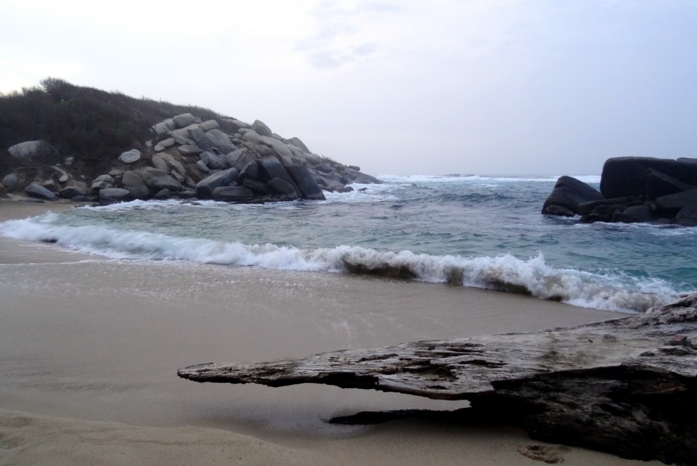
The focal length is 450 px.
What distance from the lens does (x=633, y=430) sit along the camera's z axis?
222 cm

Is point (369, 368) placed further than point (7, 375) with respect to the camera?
No

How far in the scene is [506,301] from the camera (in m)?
5.82

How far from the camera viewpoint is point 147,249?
8797 mm

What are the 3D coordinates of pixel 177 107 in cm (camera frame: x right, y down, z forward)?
(-1318, -970, 3441)

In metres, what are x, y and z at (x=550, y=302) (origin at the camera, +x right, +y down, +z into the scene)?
(2.69, 0.92, 5.91)

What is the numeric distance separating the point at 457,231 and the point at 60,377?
9602 mm

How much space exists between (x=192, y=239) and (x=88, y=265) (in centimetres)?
226

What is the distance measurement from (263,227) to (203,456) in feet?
32.8

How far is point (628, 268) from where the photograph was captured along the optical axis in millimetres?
7352

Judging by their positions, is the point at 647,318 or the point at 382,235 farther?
the point at 382,235

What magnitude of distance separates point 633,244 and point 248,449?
34.3 ft

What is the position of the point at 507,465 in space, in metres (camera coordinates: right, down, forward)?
(0.78, 1.14, 2.18)

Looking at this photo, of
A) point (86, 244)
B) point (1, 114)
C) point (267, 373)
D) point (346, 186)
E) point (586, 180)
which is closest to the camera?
point (267, 373)

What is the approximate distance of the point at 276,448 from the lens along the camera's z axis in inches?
92.0

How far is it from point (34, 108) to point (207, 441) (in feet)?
91.7

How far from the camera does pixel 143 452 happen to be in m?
2.22

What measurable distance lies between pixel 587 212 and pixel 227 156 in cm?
1822

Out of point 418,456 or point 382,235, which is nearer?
point 418,456

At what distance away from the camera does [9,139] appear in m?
21.9

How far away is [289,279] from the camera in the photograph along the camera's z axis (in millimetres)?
6766

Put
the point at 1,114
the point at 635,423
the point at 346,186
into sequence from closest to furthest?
the point at 635,423 → the point at 1,114 → the point at 346,186
